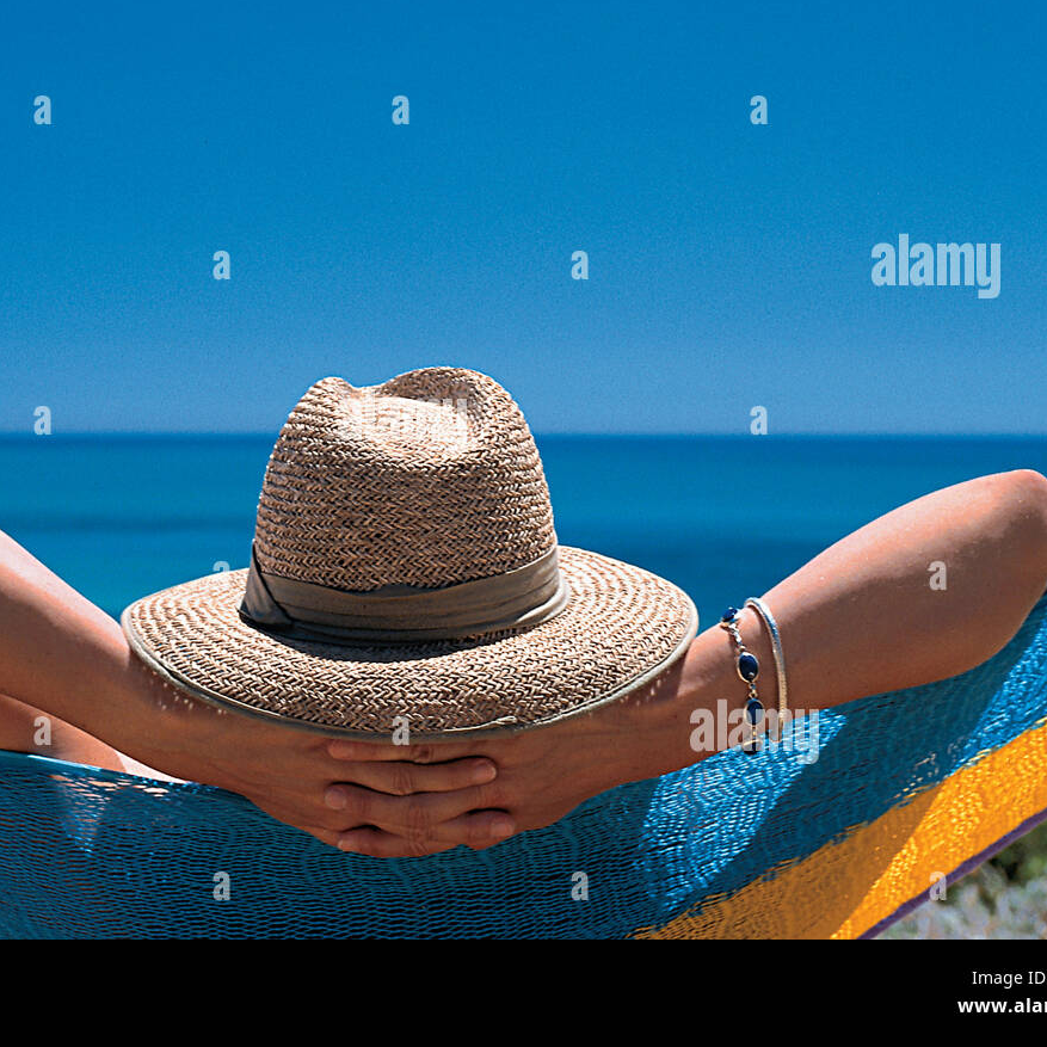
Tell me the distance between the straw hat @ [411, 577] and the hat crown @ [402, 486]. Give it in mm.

53mm

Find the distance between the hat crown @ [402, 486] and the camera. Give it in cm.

89.6cm

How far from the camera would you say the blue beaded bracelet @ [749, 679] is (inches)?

36.2in

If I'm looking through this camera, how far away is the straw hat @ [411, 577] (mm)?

902mm

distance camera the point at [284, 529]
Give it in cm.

92.8cm

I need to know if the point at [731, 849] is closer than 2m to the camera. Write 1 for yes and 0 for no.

1

